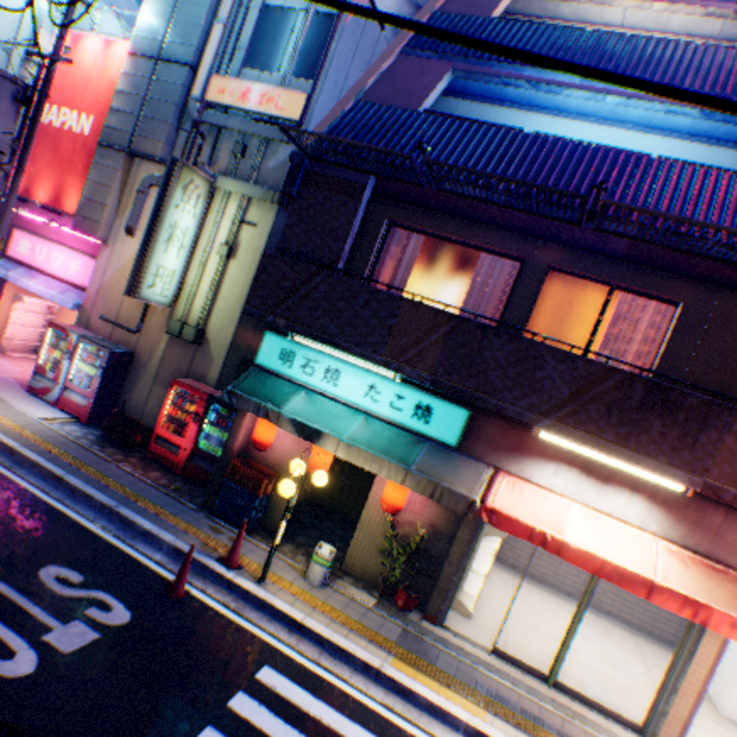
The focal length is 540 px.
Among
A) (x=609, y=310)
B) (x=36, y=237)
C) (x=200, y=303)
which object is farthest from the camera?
(x=36, y=237)

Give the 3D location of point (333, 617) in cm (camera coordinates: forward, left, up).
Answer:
(891, 60, -417)

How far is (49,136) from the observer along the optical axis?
15323mm

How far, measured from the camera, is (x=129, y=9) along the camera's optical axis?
18.7 m

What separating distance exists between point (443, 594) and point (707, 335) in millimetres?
6223

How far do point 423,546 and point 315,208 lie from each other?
6721 millimetres

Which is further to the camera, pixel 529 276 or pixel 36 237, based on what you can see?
pixel 36 237

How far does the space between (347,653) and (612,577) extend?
4.14m

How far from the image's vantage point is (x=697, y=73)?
34.4 feet

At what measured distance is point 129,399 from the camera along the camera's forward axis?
1416 cm

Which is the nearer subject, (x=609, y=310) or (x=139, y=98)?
(x=609, y=310)

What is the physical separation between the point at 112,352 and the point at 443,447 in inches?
347

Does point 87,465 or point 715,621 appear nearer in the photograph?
point 715,621

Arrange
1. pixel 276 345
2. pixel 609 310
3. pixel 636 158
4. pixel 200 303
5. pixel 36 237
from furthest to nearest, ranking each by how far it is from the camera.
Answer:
pixel 36 237
pixel 200 303
pixel 276 345
pixel 609 310
pixel 636 158

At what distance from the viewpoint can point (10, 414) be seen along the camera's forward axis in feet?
39.5

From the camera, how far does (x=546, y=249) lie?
32.4ft

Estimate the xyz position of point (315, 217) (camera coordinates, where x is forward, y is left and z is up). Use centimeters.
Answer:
(986, 100, 274)

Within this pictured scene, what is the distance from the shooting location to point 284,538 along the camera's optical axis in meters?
11.4

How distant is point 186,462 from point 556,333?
28.1ft

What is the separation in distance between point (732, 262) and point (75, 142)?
1597cm

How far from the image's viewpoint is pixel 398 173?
9.48 m

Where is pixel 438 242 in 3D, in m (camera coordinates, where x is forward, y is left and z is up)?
(10.88, -1.34, 2.47)

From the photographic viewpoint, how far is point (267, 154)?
13.4 meters
